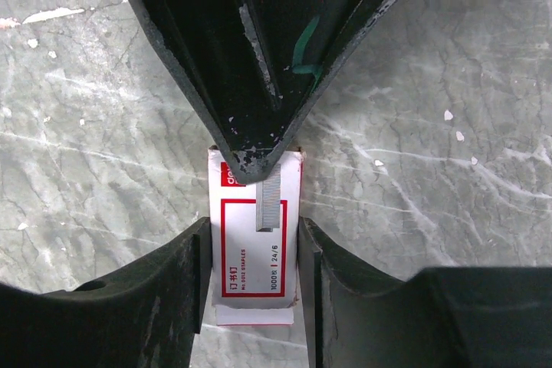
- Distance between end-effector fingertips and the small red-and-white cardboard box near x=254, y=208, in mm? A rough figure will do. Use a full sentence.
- The distance separating the small red-and-white cardboard box from the fingertips is 16 mm.
